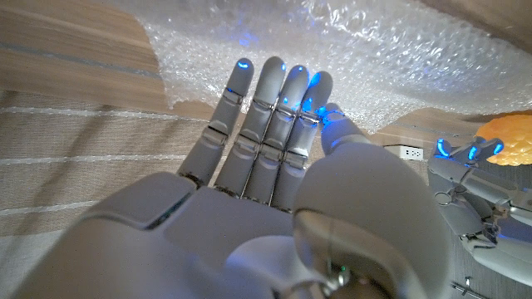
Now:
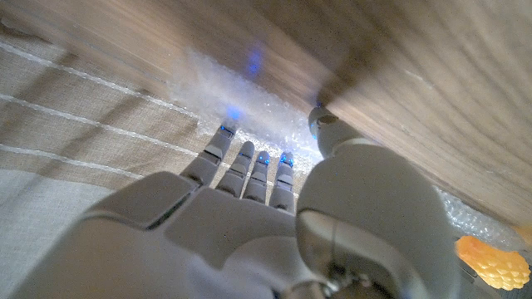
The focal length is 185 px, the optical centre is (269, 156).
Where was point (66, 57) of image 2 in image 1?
[4, 98]
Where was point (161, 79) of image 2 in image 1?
[104, 58]
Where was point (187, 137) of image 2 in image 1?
[168, 141]
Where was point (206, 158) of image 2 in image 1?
moved
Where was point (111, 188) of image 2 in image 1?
hidden
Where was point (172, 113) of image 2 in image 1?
[144, 121]
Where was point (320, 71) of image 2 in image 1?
out of view
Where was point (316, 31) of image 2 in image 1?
out of view
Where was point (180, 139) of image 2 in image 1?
[161, 145]
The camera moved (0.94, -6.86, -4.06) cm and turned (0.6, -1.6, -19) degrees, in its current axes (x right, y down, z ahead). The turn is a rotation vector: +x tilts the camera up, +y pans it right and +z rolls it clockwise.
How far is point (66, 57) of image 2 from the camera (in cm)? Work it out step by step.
Same point in image 1: (4, 98)
Lens distortion: small, but non-square pixels can throw off triangulation
Depth by eye: about 47.4 cm
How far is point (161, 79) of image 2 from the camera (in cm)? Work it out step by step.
Same point in image 1: (104, 58)
Lens distortion: small, but non-square pixels can throw off triangulation
Depth by eye: about 29.5 cm
